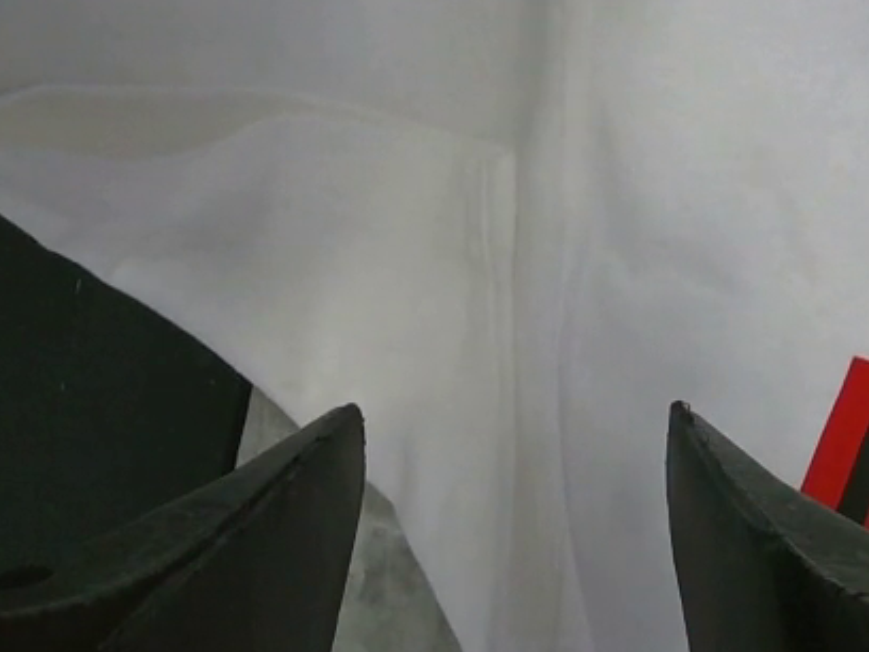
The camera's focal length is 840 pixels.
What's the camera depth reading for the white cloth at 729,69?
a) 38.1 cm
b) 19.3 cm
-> b
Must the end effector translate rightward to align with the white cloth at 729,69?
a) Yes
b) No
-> a
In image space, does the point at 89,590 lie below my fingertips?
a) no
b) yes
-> b
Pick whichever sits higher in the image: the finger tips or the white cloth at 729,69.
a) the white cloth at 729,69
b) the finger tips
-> a
